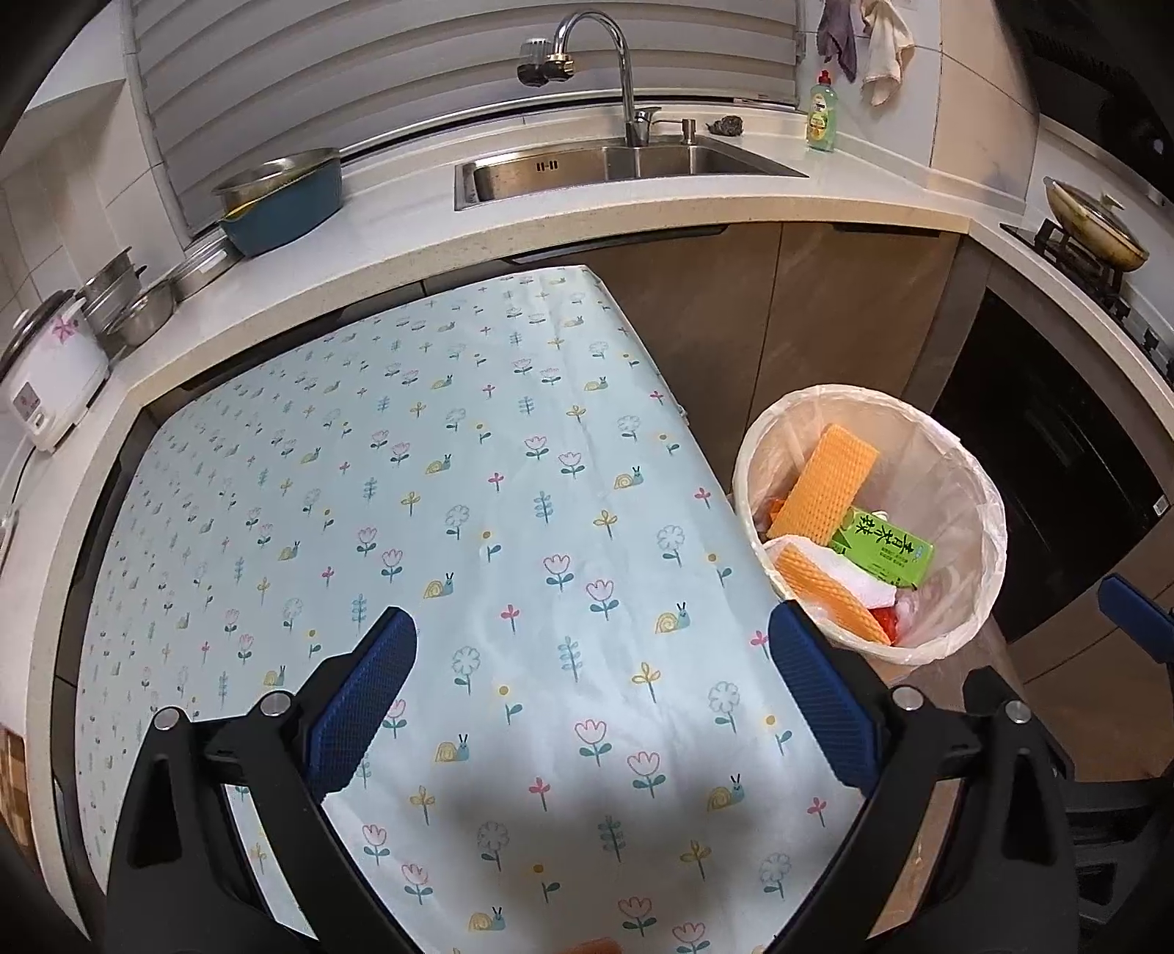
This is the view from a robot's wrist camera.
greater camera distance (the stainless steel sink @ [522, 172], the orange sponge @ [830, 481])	stainless steel sink
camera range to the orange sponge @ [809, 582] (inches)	13.6
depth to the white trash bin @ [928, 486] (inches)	13.7
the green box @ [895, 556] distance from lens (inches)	13.5
